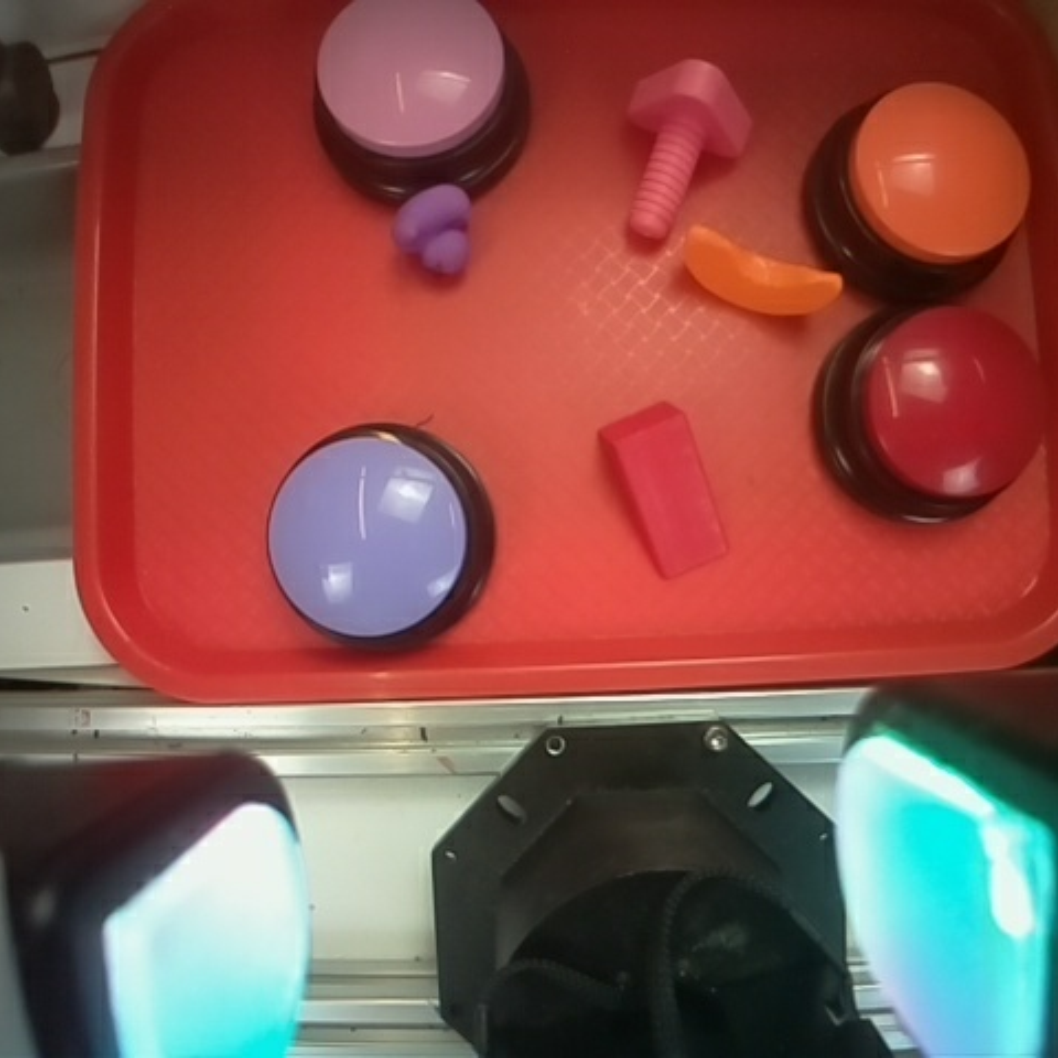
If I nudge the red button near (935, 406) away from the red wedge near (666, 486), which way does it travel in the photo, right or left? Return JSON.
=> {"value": "right"}
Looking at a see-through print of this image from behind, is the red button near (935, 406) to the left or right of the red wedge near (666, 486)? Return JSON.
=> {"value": "left"}
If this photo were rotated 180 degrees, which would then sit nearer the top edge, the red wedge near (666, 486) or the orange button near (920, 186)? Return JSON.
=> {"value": "the red wedge"}
